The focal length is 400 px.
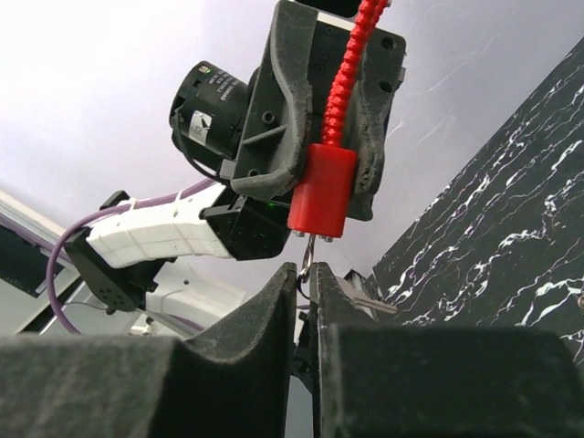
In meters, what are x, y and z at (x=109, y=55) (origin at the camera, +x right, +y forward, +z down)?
(-0.311, 0.700, -0.280)

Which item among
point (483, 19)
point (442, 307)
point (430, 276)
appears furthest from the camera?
point (483, 19)

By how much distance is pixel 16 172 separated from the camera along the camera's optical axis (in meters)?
0.76

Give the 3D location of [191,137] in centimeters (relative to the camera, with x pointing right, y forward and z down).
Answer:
(-7.2, 29.1, -5.9)

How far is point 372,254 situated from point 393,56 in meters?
0.66

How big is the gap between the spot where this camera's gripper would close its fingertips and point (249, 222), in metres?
0.20

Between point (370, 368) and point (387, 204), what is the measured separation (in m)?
0.79

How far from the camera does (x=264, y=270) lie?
0.83m

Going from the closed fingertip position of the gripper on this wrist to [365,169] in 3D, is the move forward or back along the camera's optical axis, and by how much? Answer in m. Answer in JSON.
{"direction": "back", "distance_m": 0.021}

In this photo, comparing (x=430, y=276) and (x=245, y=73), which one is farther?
(x=245, y=73)

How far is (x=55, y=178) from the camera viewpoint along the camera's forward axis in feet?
2.51

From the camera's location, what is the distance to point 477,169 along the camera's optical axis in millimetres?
678

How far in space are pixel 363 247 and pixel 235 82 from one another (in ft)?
1.95

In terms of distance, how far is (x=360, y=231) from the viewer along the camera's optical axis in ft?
2.67

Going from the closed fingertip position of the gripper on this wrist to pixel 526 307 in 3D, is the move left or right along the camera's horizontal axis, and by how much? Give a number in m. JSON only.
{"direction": "right", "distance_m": 0.256}

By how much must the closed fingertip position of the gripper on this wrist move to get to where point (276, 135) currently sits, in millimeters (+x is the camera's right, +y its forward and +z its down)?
(-11, 22, -55)

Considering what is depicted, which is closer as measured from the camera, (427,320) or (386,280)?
(427,320)

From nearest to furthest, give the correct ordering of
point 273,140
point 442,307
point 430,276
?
point 273,140 → point 442,307 → point 430,276

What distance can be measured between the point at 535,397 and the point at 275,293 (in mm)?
81

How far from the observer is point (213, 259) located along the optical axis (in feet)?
2.69

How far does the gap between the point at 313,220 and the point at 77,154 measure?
0.74 metres

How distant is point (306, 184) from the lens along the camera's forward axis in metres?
0.13

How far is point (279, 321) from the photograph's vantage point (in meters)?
0.09

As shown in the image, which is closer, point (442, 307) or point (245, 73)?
point (442, 307)

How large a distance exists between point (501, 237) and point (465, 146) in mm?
294

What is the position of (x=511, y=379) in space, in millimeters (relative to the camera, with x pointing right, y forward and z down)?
(17, 29, 13)

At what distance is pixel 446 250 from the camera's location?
611 millimetres
